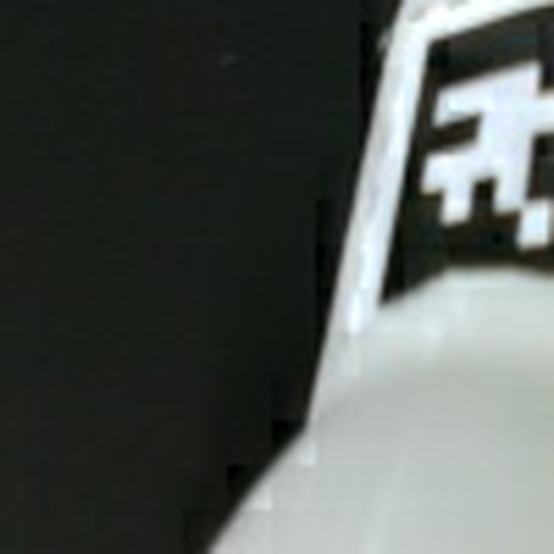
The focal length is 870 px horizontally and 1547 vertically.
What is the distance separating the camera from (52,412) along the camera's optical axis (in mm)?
131

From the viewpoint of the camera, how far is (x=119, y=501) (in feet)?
0.41

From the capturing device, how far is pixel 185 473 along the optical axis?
12.5 centimetres

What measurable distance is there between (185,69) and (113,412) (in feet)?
0.12

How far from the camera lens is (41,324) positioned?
5.32 inches

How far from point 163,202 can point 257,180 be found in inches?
0.57

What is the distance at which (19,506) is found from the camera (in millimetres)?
127

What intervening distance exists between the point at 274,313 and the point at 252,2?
0.114ft

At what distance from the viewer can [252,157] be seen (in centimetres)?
14.1

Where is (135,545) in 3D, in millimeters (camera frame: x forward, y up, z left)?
(123, -20, 19)

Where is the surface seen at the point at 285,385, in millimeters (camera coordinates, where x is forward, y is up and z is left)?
(128, -9, -1)

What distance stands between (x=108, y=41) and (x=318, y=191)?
39 mm

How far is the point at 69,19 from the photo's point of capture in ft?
0.50

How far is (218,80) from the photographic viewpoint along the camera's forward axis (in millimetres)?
146

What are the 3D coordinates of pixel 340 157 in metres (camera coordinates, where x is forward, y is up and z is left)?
(0.139, 0.011, -0.010)

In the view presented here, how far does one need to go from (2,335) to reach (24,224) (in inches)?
0.43

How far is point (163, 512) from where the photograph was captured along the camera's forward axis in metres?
0.12
